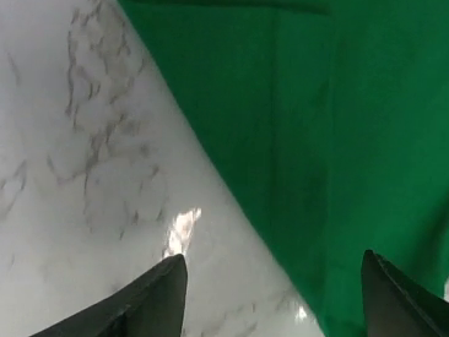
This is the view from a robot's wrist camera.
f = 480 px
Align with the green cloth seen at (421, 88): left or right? Right
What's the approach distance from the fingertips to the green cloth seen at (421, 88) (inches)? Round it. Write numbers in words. Three inches
